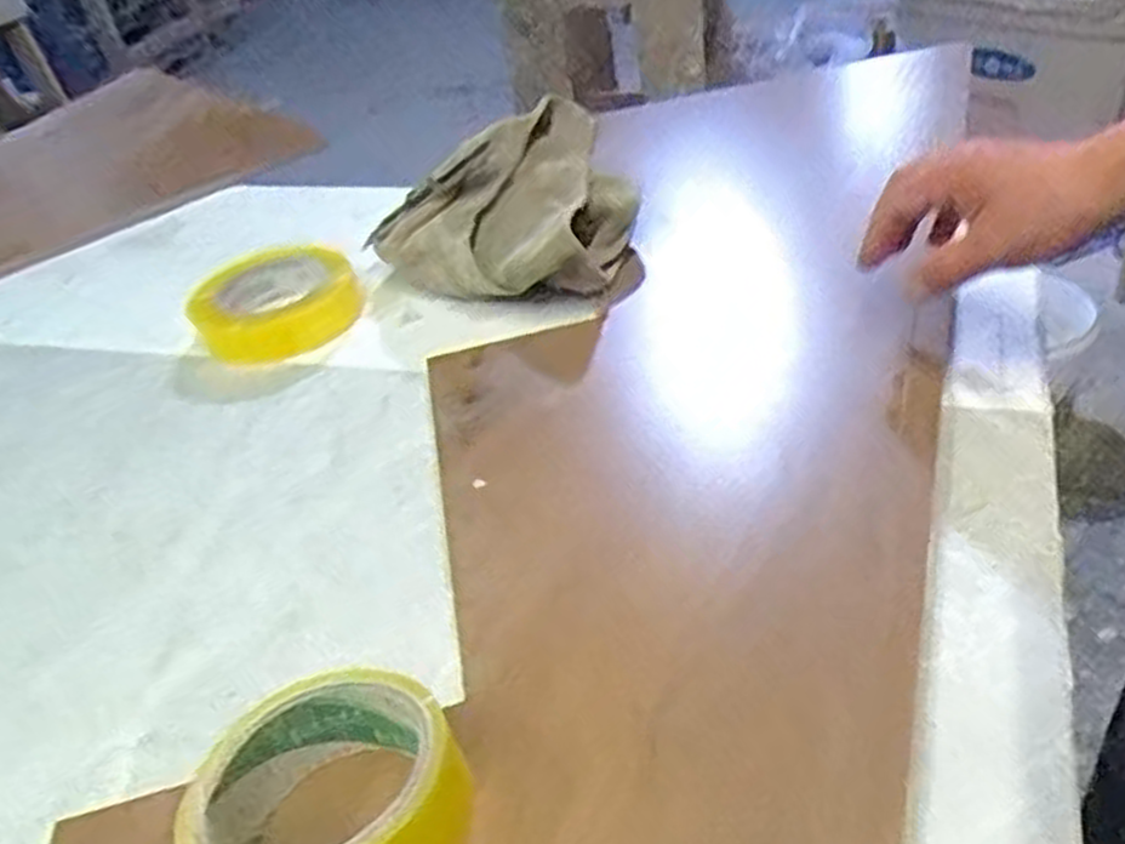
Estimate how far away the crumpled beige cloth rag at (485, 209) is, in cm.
72.1
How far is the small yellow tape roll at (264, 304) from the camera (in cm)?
71.8
